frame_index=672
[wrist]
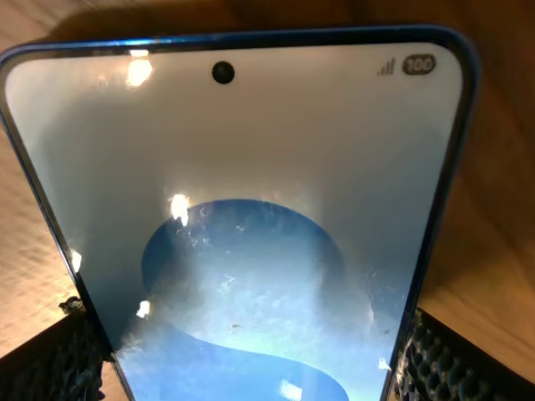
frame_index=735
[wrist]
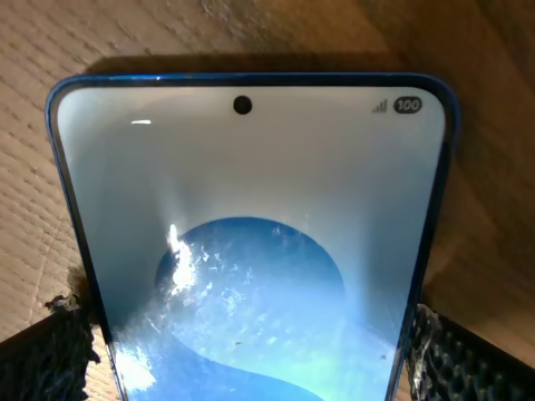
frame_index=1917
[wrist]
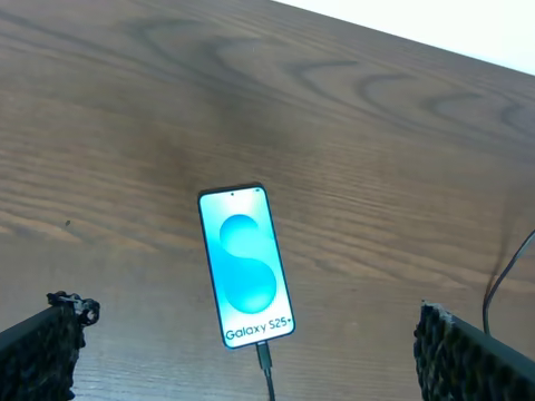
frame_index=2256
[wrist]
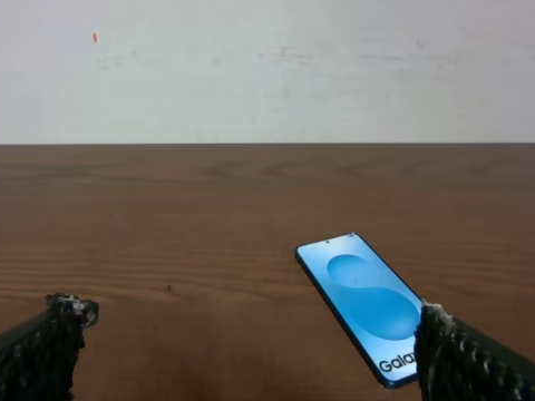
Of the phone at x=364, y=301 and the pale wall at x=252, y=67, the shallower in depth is the phone.
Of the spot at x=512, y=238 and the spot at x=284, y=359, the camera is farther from the spot at x=512, y=238.
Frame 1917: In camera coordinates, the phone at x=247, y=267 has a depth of 0.374 m.
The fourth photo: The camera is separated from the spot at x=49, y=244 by 0.378 m.
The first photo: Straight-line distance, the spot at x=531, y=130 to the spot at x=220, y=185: 0.068 m.
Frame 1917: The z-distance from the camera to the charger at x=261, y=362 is 0.358 m.
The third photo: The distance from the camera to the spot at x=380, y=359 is 0.397 m.
